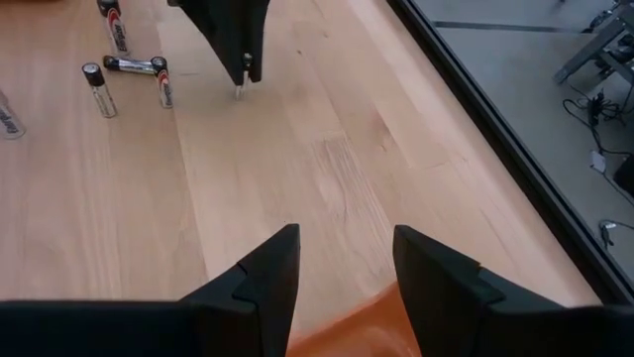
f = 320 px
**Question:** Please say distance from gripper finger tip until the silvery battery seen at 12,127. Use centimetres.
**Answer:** 22.6 centimetres

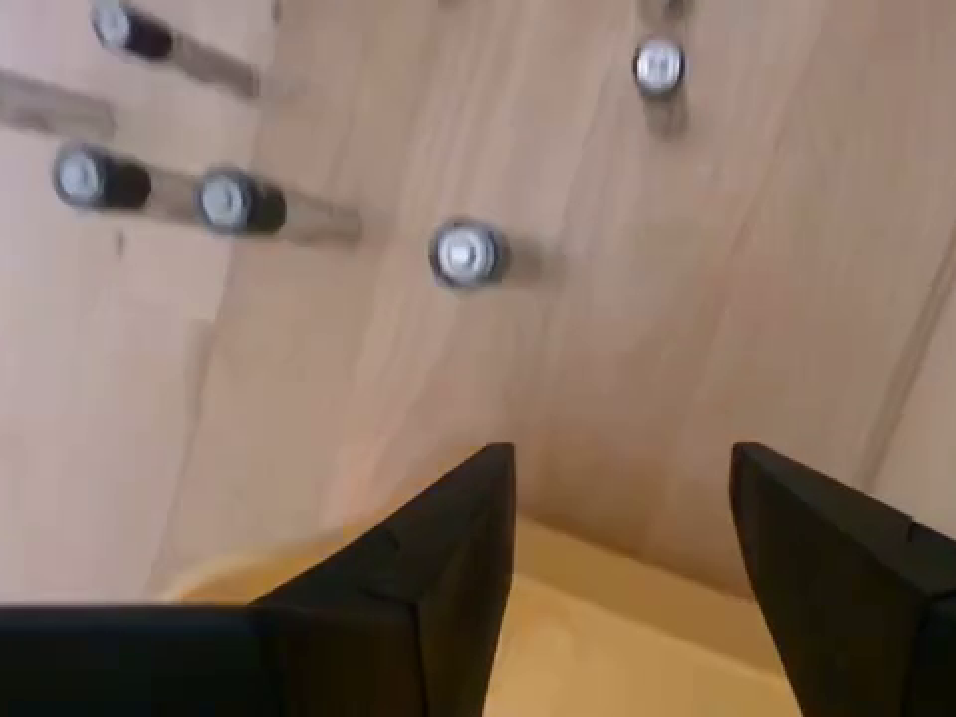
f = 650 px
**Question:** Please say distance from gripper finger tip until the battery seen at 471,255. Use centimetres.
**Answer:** 6.8 centimetres

